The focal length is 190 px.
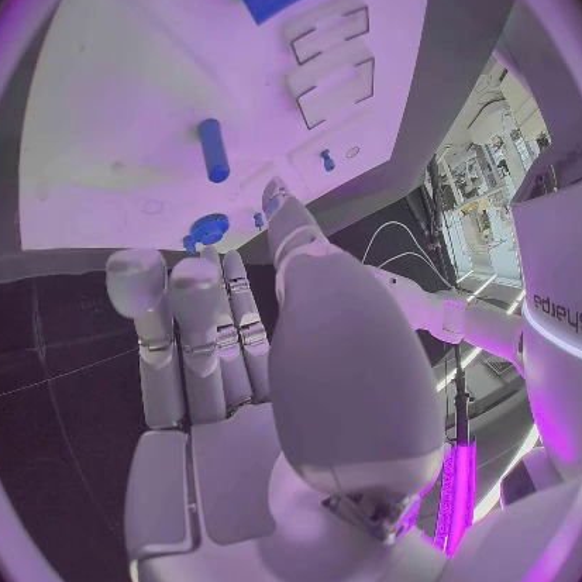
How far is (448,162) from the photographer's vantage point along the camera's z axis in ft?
6.871

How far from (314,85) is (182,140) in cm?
11.0

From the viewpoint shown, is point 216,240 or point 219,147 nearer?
point 219,147

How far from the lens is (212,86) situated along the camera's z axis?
0.095 meters

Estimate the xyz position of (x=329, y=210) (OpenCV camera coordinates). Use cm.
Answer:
(9.5, -16.0, 45.3)

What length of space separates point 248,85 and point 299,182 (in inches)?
6.48

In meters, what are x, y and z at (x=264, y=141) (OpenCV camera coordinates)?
(-0.027, -0.120, 0.168)

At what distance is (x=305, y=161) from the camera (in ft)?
0.728

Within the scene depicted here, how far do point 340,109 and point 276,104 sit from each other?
0.184ft

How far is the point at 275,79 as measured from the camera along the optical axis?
0.361ft

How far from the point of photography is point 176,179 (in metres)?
0.159

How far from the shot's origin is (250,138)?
6.19 inches

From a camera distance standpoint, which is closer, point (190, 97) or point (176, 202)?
point (190, 97)

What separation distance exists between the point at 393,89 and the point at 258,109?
15.0 cm

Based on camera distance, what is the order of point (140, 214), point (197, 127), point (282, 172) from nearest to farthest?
point (197, 127) → point (140, 214) → point (282, 172)

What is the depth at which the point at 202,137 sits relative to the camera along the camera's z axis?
0.116 metres

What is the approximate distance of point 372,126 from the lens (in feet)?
0.644

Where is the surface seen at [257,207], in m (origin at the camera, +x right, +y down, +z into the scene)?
(-0.055, -0.109, 0.297)

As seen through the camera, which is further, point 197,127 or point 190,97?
point 197,127

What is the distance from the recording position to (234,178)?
0.667 ft

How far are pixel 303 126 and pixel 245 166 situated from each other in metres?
0.073

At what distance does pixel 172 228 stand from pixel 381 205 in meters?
0.642

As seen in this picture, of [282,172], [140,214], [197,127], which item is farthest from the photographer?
[282,172]
